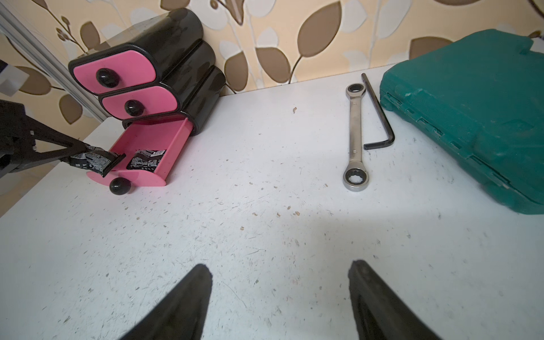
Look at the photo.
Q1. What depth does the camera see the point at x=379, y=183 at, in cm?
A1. I'd estimate 25.5 cm.

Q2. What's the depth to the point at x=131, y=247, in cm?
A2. It's about 29.5 cm away.

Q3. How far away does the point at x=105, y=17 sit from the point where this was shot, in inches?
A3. Approximately 18.2 in.

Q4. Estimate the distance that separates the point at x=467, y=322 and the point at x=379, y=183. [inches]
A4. About 5.6 in apart.

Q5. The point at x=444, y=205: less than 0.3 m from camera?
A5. Yes

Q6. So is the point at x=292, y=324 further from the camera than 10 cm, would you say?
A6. Yes

